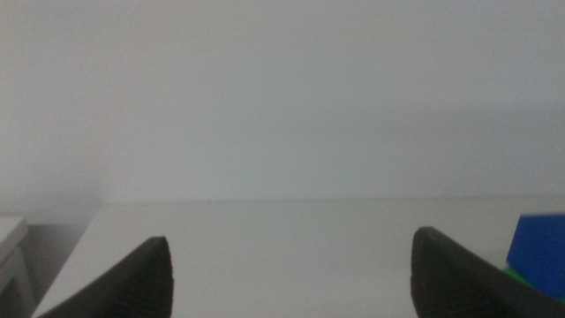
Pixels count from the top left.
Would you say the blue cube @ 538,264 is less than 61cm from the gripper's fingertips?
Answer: Yes.
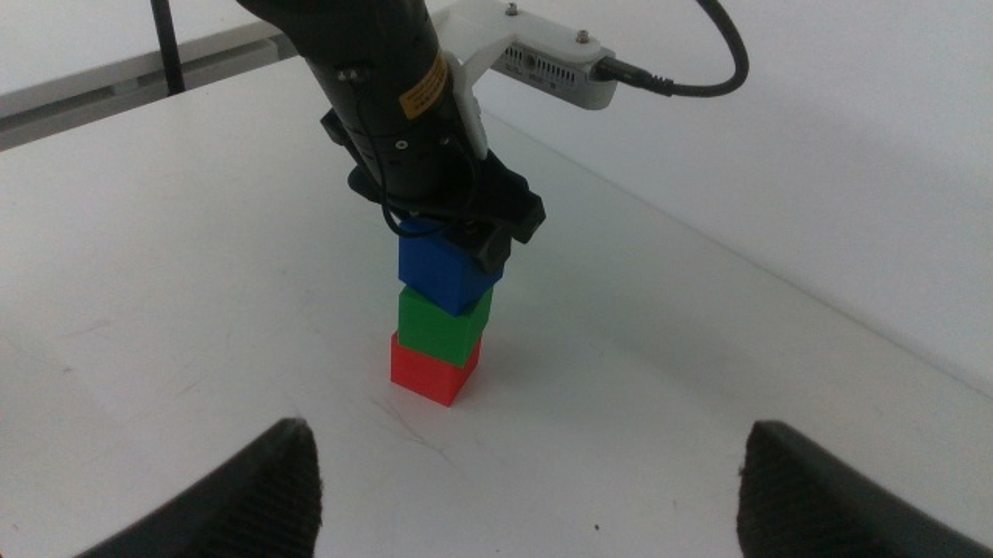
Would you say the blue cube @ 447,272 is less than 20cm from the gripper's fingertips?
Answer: No.
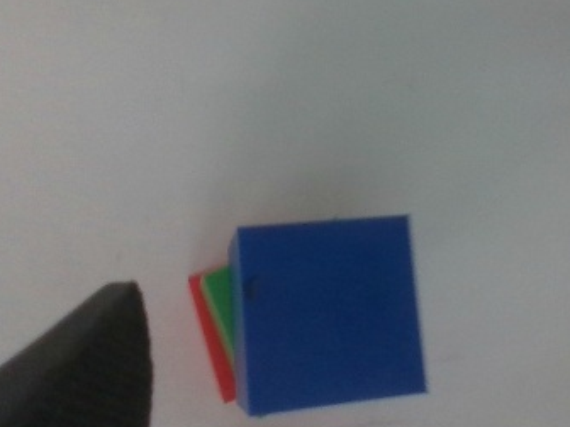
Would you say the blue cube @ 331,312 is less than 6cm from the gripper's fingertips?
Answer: No.
